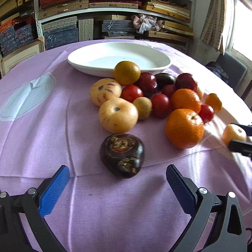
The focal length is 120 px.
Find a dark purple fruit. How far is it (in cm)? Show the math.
Pixel: (122, 155)
Edges: (100, 155), (144, 155)
Span in the image = 144 − 100 = 44 px
Actual span ≈ 4.1 cm
Depth = focal length × actual span / span in the image = 120 × 4.1 / 44 = 11.2 cm
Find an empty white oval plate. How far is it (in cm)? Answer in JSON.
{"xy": [117, 56], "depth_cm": 29.5}
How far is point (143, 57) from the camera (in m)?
0.299
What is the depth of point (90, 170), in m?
0.115
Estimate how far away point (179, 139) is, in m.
0.112
